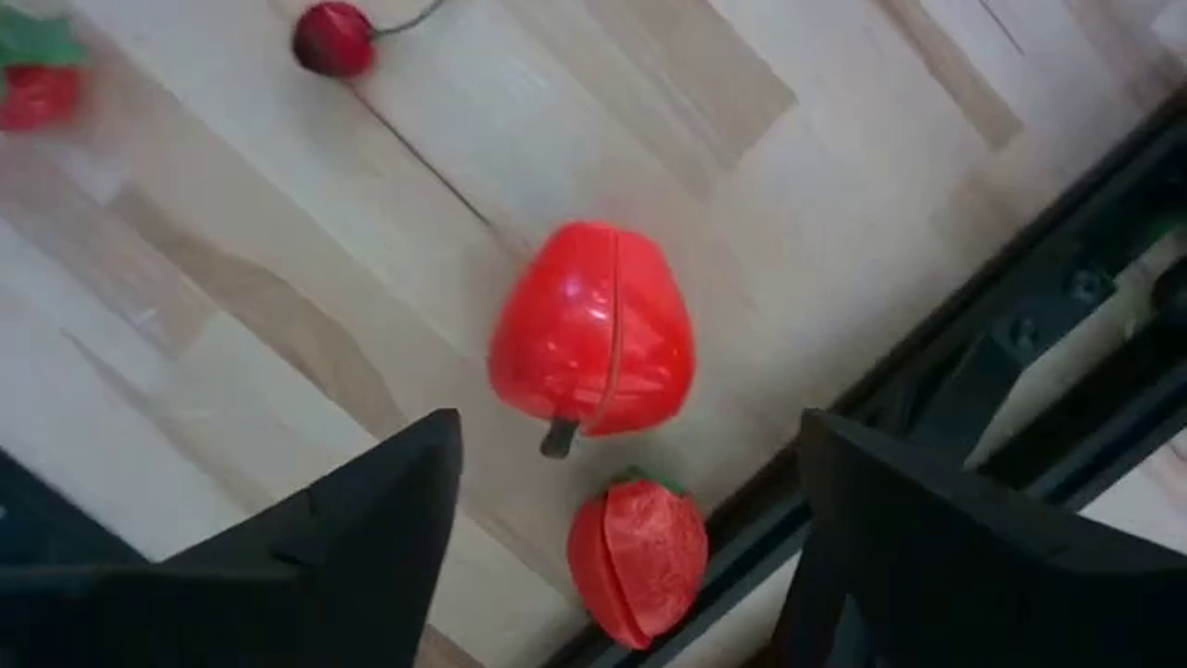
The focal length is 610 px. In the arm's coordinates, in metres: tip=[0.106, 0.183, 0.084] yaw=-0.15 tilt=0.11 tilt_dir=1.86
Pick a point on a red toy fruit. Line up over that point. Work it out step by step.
Red toy fruit: pixel (590, 362)
Spot straight below the gripper: (642, 357)
Error right in the picture: about -0.014 m
Error up in the picture: about -0.001 m
Picture right, in the arm's axes = (cos(yaw), sin(yaw)) = (cos(-0.15), sin(-0.15)) = (0.989, -0.149)
Picture up, in the arm's axes = (-sin(yaw), cos(yaw)) = (0.149, 0.989)
Move = error right * picture right + error up * picture up = -0.014 * (0.989, -0.149) + (-0.001) * (0.149, 0.989) = (-0.014, 0.001) m
Goal = tip + move = (0.106, 0.183) + (-0.014, 0.001) = (0.092, 0.184) m
Distance to move = sqrt((-0.014)^2 + 0.001^2) = 0.014 m
Already lined up (within 0.02 m)? 0.014 < 0.02, so yes
